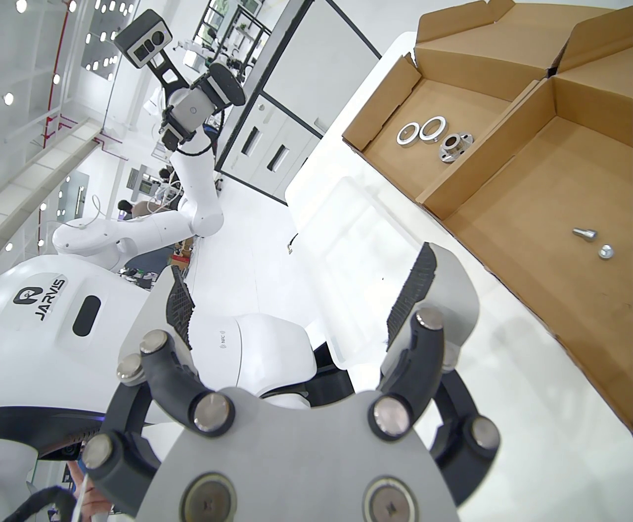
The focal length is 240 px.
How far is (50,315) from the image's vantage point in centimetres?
30.6

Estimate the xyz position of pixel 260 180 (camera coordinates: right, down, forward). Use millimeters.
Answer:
(-189, -325, 1069)

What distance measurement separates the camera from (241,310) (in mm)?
2650

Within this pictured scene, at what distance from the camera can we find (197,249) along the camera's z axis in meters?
4.860

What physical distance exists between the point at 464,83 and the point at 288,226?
2.003 m

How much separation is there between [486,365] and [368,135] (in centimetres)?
51.6

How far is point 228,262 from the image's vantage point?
3.423 m

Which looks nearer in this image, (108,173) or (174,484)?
(174,484)

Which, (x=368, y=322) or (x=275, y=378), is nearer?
(x=368, y=322)

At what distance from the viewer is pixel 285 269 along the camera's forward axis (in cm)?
215.8

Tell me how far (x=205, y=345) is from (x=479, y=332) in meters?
0.451

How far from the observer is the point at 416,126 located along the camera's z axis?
0.469 meters

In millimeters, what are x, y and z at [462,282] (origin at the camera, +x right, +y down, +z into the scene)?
(55, 10, 79)

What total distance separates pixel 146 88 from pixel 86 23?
142.5 centimetres

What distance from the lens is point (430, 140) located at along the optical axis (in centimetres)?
42.9

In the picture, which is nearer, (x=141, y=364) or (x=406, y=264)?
(x=141, y=364)

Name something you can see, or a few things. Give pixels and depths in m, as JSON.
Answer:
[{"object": "flanged hub", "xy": [455, 146], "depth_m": 0.374}]

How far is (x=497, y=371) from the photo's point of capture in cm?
26.3
